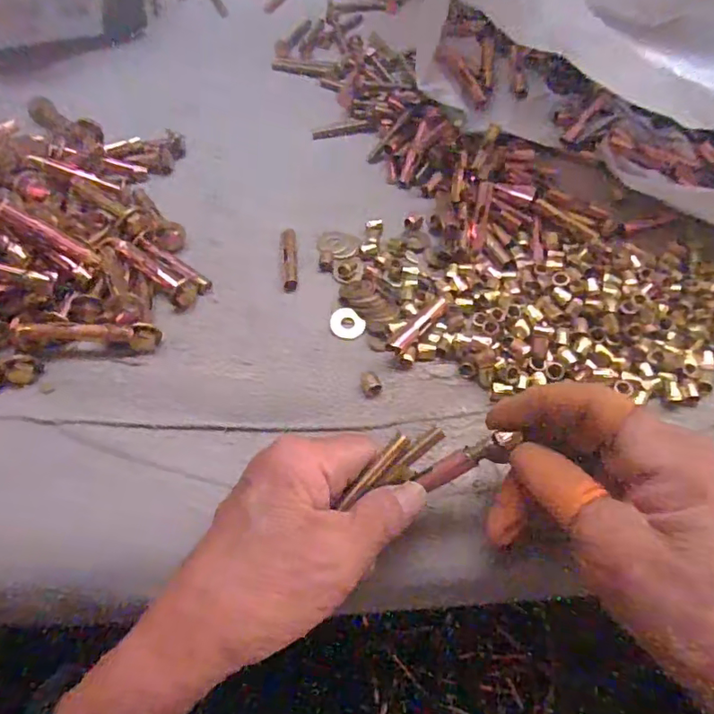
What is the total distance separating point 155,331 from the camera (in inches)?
11.87

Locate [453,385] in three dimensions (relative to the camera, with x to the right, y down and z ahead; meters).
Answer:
(0.053, 0.015, 0.287)

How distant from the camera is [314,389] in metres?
0.292

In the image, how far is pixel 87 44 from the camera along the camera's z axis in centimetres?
47.7

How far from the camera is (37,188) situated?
334 millimetres

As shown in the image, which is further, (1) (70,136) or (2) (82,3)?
(2) (82,3)

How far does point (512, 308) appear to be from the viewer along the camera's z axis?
30.5cm

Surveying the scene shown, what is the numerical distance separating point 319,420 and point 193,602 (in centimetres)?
11.6

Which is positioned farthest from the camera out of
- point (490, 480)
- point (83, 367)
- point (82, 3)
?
point (82, 3)

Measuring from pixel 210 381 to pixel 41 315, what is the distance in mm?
101

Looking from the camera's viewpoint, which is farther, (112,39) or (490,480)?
(112,39)

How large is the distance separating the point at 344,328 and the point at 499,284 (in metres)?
0.101

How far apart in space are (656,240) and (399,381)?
19.7 cm

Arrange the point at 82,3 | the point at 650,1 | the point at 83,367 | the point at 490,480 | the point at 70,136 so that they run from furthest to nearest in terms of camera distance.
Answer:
the point at 82,3 → the point at 70,136 → the point at 650,1 → the point at 83,367 → the point at 490,480

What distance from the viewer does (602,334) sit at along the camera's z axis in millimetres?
299

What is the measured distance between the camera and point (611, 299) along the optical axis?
305mm

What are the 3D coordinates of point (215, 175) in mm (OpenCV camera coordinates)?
(-107, -137, 397)

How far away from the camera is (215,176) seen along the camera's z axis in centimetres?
39.6

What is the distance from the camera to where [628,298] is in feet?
0.999

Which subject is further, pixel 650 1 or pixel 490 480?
pixel 650 1

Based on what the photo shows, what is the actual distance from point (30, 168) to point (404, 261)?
0.252m

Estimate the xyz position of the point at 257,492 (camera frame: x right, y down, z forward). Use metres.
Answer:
(-0.037, 0.051, 0.196)

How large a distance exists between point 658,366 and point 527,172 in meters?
0.163
